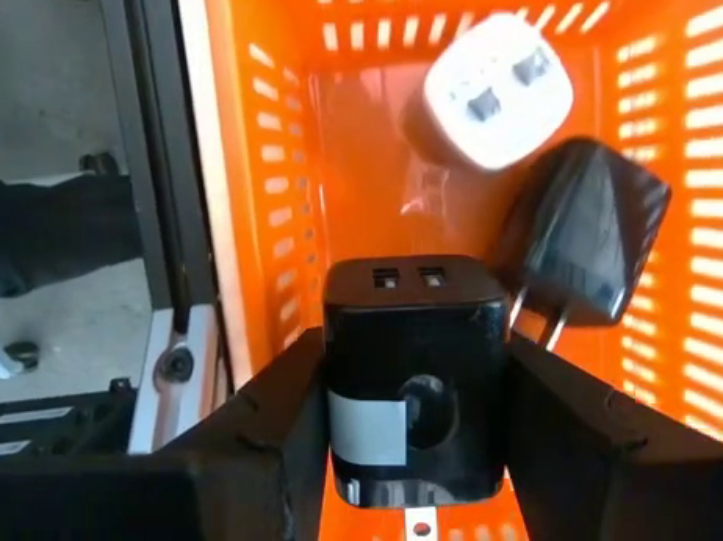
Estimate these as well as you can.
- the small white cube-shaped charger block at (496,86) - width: 3 cm
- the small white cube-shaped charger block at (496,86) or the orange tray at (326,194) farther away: the orange tray
